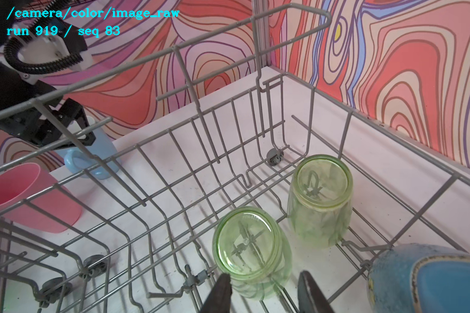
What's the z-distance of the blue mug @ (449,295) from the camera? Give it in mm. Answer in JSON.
{"estimate_mm": 112}
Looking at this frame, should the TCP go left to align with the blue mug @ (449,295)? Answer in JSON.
{"estimate": false}
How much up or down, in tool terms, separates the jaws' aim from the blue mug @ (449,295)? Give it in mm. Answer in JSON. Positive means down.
{"down_mm": 22}
